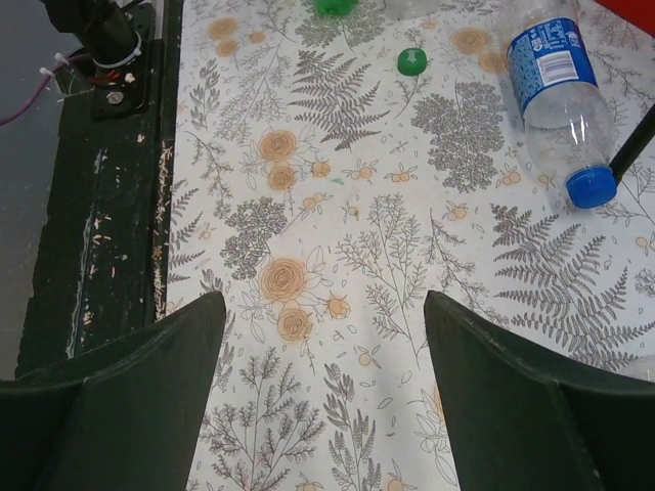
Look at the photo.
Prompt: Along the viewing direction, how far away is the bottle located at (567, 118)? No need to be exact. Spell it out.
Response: twelve inches

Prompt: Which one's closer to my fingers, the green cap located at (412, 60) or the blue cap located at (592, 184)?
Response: the blue cap

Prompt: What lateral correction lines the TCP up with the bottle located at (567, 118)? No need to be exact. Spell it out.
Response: right by seven inches

